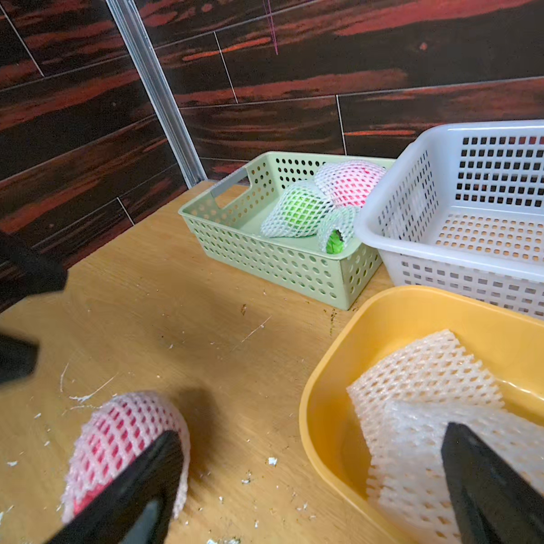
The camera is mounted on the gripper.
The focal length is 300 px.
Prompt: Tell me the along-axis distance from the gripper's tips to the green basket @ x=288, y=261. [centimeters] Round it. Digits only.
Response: 26

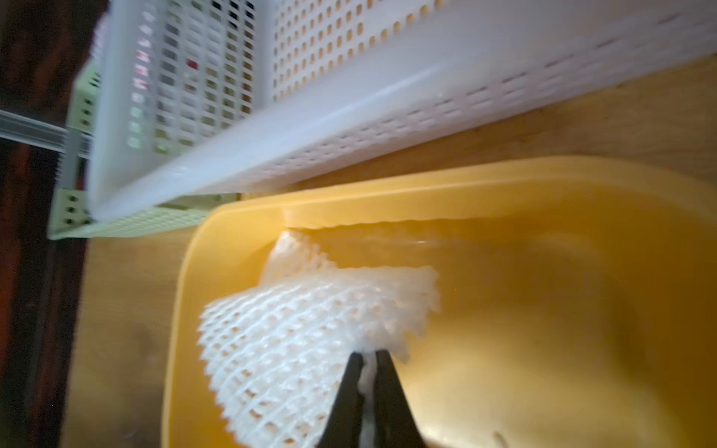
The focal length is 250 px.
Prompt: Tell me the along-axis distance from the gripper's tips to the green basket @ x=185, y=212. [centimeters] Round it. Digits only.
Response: 13

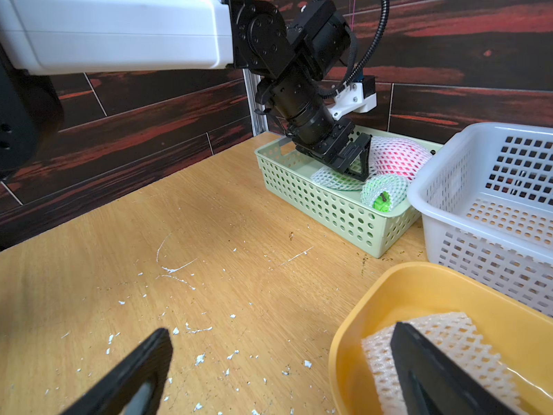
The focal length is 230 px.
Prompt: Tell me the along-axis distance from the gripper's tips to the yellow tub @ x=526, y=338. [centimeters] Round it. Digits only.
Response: 7

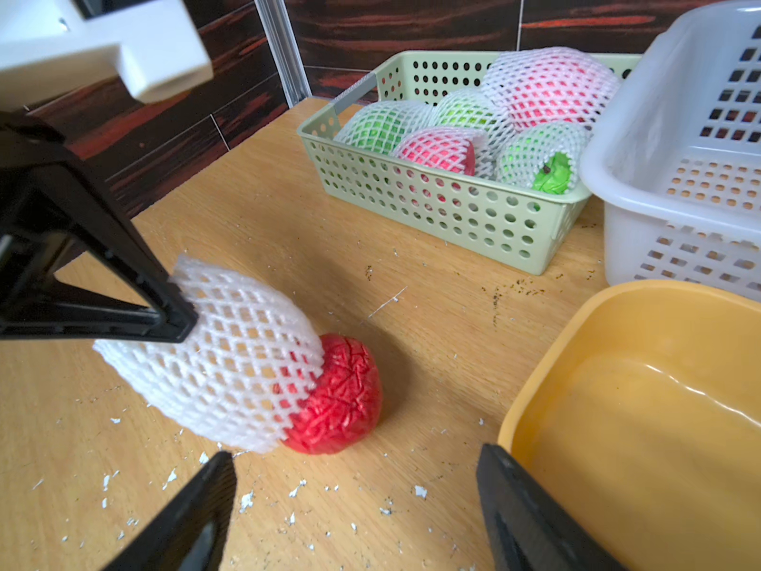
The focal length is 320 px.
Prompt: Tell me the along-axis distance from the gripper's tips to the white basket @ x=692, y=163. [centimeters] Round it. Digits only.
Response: 25

